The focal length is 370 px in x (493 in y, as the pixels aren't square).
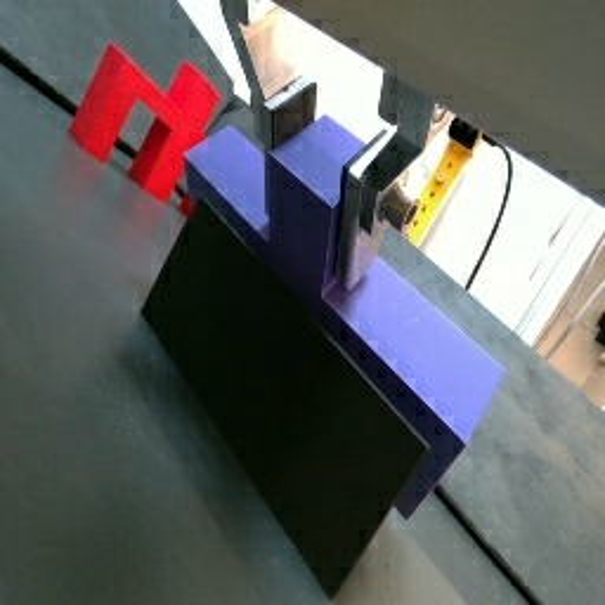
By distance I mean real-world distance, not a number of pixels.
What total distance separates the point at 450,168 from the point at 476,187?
7.3 centimetres

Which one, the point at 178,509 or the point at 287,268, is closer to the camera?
the point at 178,509

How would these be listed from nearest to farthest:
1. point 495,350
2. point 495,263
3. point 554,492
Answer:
1. point 554,492
2. point 495,350
3. point 495,263

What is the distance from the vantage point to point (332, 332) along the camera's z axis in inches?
5.76

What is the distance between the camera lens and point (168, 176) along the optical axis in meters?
0.370

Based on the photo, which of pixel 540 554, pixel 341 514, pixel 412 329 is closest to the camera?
pixel 341 514

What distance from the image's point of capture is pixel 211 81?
57.5 centimetres

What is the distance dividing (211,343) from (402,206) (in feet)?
0.277

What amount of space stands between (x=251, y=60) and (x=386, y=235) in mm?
391

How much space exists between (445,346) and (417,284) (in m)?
0.318

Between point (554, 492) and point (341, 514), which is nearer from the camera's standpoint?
point (341, 514)

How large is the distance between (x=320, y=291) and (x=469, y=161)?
18.79 inches

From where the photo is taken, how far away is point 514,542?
0.299m

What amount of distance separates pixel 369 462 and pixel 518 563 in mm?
257

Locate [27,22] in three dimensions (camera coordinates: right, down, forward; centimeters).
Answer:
(-23.7, -18.8, 32.5)

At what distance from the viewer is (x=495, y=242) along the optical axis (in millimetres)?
522

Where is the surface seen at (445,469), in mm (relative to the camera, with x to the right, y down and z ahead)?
(52, 42, 127)

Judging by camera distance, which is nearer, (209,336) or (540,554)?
(209,336)

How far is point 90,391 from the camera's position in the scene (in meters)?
0.108

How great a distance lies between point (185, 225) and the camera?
0.164 metres

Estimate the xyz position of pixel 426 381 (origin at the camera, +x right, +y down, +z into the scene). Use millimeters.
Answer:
(46, 20, 131)

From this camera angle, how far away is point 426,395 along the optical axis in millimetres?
127

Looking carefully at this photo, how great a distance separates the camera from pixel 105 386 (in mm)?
114
